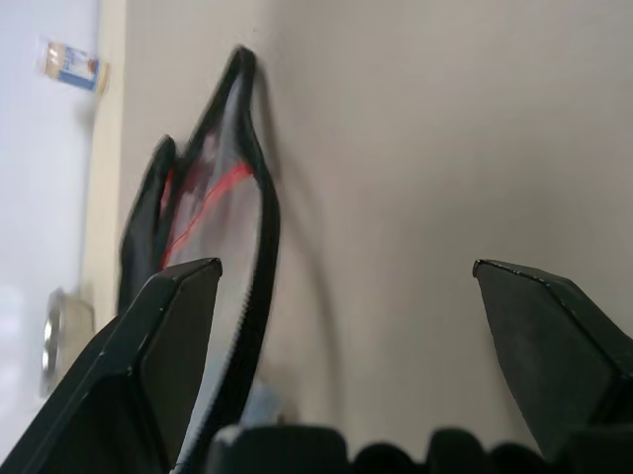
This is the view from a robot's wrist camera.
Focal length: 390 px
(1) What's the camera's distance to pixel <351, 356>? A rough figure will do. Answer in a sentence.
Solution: The distance between the camera and pixel <351, 356> comes out to 172 mm.
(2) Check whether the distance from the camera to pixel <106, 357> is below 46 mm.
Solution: no
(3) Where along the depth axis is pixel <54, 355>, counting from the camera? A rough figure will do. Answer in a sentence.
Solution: The picture puts pixel <54, 355> at a depth of 592 mm.
